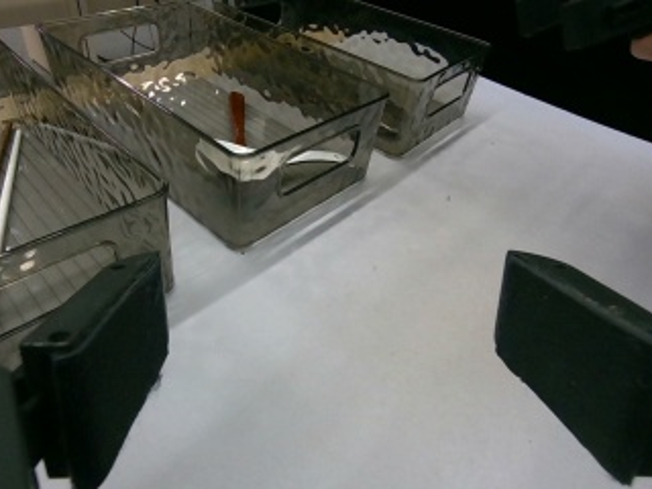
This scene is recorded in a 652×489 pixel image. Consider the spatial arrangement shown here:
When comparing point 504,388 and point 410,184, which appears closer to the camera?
point 504,388

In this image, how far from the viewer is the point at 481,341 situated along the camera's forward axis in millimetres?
278

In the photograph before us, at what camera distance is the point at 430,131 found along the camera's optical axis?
1.457 feet

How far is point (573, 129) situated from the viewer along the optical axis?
1.711 ft

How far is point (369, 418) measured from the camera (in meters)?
0.23

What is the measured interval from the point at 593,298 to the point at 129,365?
81mm

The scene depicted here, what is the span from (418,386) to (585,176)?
31.8cm

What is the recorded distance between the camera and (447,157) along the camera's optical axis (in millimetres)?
434

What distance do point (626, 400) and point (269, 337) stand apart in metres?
0.20

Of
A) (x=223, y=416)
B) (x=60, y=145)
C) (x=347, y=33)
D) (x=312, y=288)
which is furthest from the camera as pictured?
(x=347, y=33)

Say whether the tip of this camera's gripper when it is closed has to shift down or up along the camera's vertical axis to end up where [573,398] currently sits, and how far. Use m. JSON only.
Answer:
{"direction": "down", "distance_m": 0.019}

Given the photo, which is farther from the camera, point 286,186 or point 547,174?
point 547,174

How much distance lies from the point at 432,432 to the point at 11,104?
0.41 metres

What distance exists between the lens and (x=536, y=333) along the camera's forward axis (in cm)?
8.6

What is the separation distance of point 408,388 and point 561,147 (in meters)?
0.36

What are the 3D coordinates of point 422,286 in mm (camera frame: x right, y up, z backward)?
(65, -28, -304)

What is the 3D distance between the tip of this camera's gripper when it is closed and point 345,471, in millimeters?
137

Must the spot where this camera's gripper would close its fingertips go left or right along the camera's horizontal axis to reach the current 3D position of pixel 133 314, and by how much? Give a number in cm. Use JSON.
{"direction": "left", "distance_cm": 3.7}

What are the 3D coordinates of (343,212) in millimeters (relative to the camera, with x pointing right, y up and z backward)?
(13, 25, -348)

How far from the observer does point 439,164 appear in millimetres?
424

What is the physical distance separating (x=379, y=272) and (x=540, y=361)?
0.22m

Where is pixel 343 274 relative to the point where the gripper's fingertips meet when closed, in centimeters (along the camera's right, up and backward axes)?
(0.9, -1.2, -18.7)

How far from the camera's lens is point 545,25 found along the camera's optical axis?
11.68 inches

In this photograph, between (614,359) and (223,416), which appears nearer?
(614,359)

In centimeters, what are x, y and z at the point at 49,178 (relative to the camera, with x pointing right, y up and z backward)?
(-20.9, 5.0, -32.0)

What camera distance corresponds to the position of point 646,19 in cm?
23.1

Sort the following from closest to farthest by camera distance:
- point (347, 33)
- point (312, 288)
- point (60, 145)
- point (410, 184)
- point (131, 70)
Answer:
point (312, 288), point (60, 145), point (410, 184), point (131, 70), point (347, 33)
